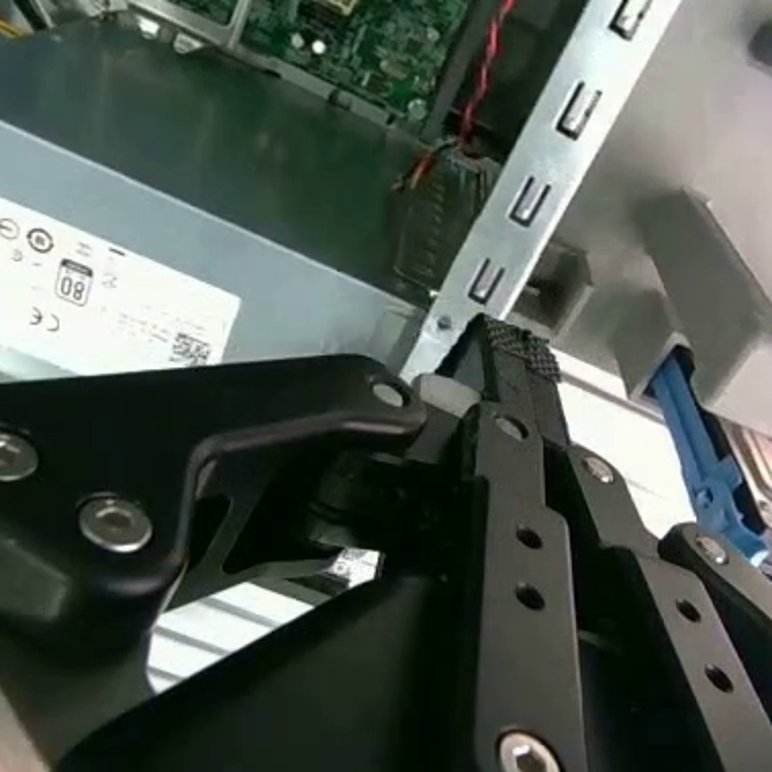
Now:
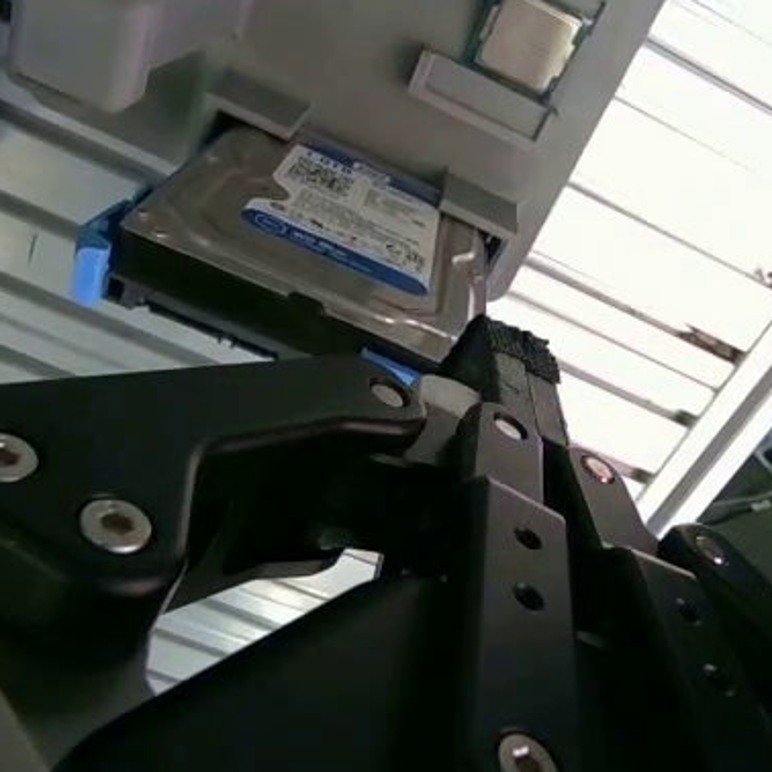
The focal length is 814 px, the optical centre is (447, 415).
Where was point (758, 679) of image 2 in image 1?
on the gripper
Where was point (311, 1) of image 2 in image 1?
[742, 241]
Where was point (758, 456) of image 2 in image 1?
out of view
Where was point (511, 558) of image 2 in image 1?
on the gripper
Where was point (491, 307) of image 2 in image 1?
out of view
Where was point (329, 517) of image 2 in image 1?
on the gripper
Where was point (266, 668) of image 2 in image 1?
on the gripper
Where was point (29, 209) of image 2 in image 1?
hidden
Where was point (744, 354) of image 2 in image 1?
out of view
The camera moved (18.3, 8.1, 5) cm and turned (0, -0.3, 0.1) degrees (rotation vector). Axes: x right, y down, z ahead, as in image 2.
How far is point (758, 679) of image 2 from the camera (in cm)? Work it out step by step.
Match in image 1: it moves with the camera, so can't triangulate
Depth by eye ≈ 10.1 cm
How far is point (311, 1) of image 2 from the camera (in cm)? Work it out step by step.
Match in image 1: (742, 241)
Lens distortion: small
With the camera's turn undone = (742, 241) rotated by (0, 0.3, -0.1) degrees = (747, 240)
Disparity in x = 747 − 311 = 436 px
Pixels from centre = 747 − 447 = 300 px
Depth = (focal length × move right − pixels from centre × move ahead) / disparity = (814 × 18.3 − 300 × 5) / 436 = (14896.2 − 1500) / 436 = 13396.2 / 436 = 30.7 cm
